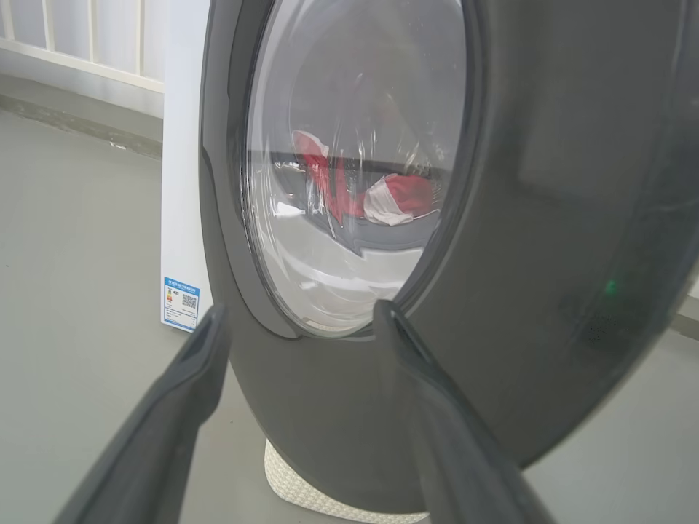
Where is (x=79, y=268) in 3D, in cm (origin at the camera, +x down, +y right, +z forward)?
(1.5, -60.2, 71.4)

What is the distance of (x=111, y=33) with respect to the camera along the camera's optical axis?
1068 mm

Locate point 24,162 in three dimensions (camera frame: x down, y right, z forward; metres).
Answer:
(-0.321, -1.043, 0.982)

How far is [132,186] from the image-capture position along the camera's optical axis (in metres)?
1.043

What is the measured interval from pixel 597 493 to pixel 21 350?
1.036 meters

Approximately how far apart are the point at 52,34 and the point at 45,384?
4.304ft

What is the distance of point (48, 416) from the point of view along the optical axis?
46.4cm

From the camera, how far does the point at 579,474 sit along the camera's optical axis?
69.1 centimetres

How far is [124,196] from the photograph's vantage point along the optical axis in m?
0.993

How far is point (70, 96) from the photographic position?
4.072 ft

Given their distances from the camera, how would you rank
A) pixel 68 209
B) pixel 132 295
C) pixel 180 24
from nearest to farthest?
1. pixel 180 24
2. pixel 132 295
3. pixel 68 209

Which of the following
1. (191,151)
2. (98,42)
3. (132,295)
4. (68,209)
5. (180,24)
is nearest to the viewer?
(180,24)

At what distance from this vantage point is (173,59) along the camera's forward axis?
0.393 metres

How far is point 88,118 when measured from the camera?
115.5 centimetres

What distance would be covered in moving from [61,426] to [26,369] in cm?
13.2

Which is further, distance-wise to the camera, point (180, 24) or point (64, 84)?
point (64, 84)

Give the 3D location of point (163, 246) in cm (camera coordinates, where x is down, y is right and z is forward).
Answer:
(-2.5, -30.5, 54.7)

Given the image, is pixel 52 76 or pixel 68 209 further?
pixel 52 76

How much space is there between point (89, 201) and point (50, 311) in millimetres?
456

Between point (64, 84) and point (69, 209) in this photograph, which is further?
point (64, 84)

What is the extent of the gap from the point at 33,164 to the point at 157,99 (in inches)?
19.31

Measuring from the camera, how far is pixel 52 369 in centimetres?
52.0

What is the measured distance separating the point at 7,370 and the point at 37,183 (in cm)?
69.9
